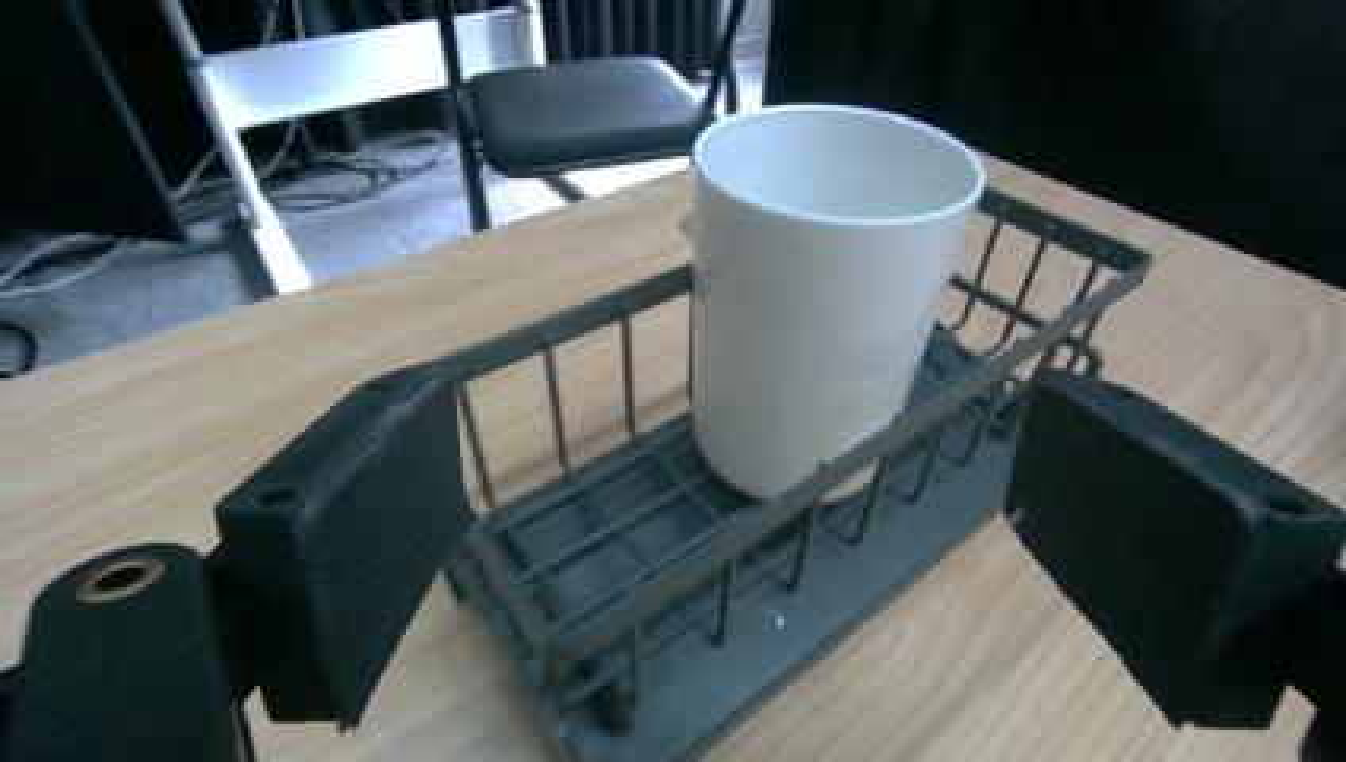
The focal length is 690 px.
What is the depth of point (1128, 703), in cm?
22.0
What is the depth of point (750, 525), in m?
0.150
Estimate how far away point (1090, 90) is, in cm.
120.0
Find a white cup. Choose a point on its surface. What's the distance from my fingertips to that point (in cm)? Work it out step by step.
Where the fingertips would meet: pixel (732, 427), depth ~ 11.4 cm
White cup: pixel (823, 287), depth ~ 15.9 cm
Ahead = object depth - fingertip depth = 15.9 - 11.4 = 4.5 cm
Right of the fingertips ~ 2.5 cm
Down from the fingertips ~ -2.9 cm
Distance = sqrt(ahead**2 + right**2 + down**2) = sqrt(4.5**2 + 2.5**2 + (-2.9)**2) = 5.9 cm
